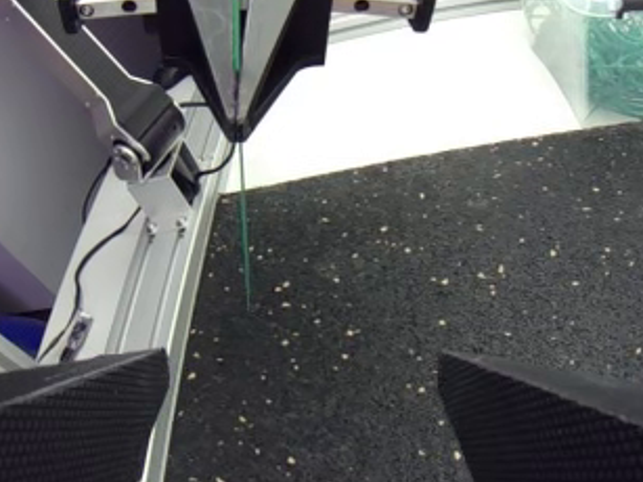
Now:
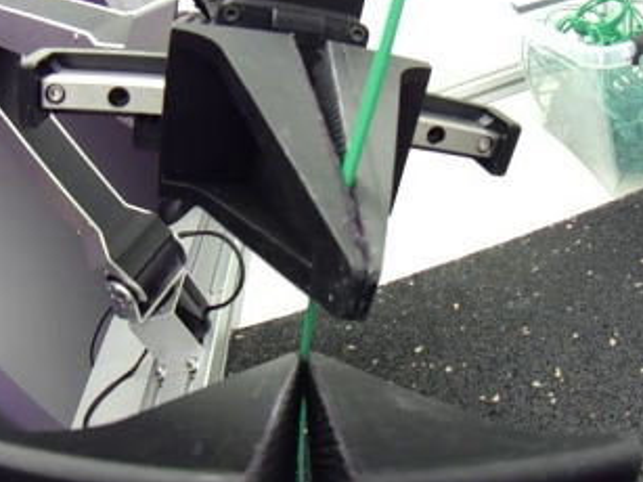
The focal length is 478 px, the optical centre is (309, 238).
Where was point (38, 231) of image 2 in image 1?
[27, 90]
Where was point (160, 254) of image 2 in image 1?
[161, 120]
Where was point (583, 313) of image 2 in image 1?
[532, 222]
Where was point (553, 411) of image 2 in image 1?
[492, 301]
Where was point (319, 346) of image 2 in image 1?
[297, 216]
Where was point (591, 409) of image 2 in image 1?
[524, 306]
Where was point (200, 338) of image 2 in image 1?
[190, 200]
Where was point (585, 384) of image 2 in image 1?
[522, 284]
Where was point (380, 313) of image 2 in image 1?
[354, 192]
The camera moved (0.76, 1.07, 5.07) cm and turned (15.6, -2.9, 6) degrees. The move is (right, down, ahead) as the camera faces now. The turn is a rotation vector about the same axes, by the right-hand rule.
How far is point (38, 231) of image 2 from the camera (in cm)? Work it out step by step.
In image 1: (27, 90)
Lens distortion: too large to triangulate
Depth by eye ≈ 163.1 cm
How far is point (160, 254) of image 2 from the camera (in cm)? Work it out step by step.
In image 1: (161, 120)
Lens distortion: too large to triangulate
Depth by eye ≈ 41.2 cm
